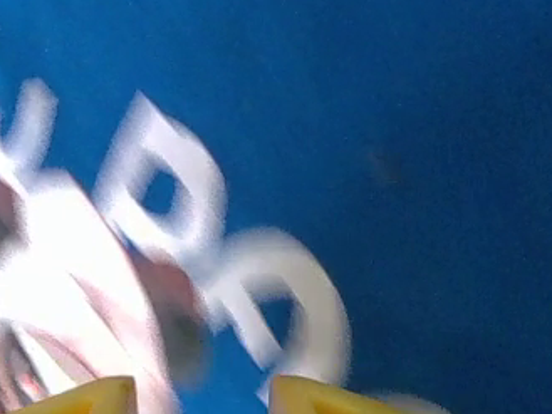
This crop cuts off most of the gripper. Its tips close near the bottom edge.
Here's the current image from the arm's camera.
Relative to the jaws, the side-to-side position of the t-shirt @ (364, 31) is 2.5 cm right.
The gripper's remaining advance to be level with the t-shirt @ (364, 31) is 3.2 cm.
